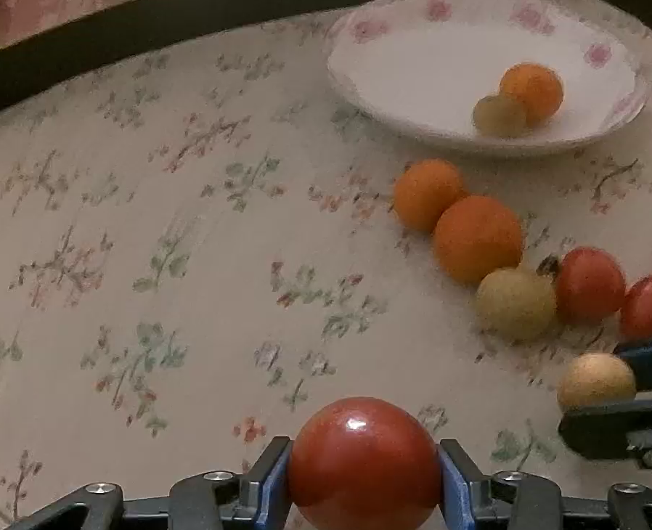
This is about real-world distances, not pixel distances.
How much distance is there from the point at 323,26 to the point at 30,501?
1.148 feet

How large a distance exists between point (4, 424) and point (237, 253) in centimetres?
12.7

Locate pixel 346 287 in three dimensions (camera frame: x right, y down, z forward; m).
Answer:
(0.008, 0.009, 0.222)

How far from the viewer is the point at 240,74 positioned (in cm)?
34.3

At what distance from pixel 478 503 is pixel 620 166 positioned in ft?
0.746

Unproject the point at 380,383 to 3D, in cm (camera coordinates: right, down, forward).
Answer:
(2.0, 4.3, 19.2)

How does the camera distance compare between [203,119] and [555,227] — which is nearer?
[555,227]

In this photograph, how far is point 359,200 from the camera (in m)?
0.255

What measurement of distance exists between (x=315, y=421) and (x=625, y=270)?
0.162 meters

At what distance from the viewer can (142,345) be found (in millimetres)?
212

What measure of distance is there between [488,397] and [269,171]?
0.517 feet

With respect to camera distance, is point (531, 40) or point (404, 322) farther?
point (531, 40)

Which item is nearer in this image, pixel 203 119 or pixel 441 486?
pixel 441 486

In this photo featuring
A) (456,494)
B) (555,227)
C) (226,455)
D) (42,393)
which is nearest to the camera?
(456,494)

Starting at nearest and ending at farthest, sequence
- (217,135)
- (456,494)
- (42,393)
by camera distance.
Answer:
(456,494), (42,393), (217,135)

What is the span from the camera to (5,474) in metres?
0.176

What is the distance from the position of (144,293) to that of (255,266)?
0.167 ft

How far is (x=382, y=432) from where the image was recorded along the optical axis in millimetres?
122

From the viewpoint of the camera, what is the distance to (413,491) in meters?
0.119

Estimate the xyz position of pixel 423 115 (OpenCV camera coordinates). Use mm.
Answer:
(51, -81, 280)

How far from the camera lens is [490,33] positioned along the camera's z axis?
1.088 feet

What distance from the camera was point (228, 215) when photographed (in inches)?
10.13

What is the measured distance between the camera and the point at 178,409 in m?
0.192
